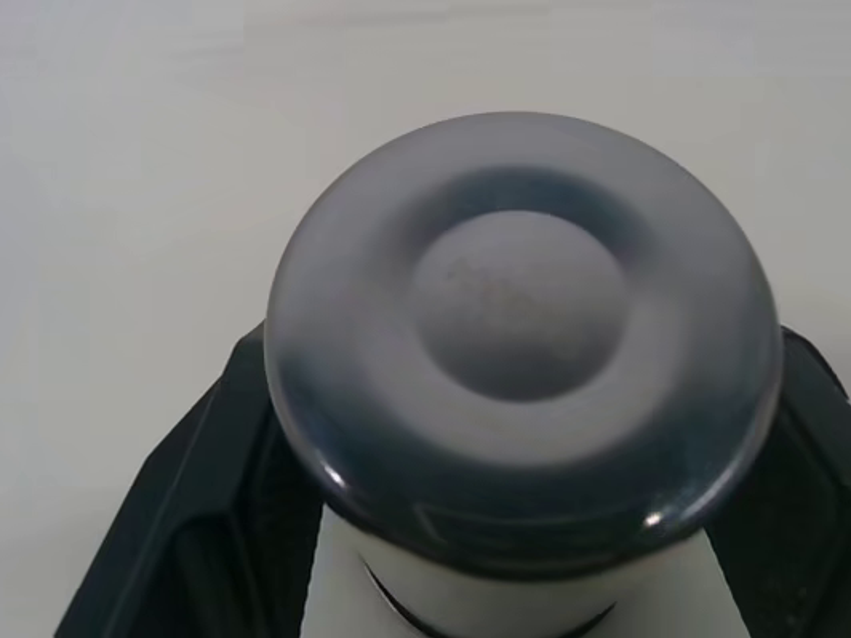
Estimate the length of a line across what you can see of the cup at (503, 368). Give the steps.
Physical span ≈ 5.0 cm
Endpoints: (338, 514), (707, 190)
Apparent span = √((707 − 338)² + (514 − 190)²) = 491 px
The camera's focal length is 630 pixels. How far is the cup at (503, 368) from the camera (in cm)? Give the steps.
Distance = focal length × physical span ÷ apparent span = 630 × 5.0 ÷ 491 = 6.4 cm
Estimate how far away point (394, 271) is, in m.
0.063
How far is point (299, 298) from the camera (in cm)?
6.2
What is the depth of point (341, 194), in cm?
6.8
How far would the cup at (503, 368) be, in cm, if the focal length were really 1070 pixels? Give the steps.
Distance = focal length × physical span ÷ apparent span = 1070 × 5.0 ÷ 491 = 10.9 cm
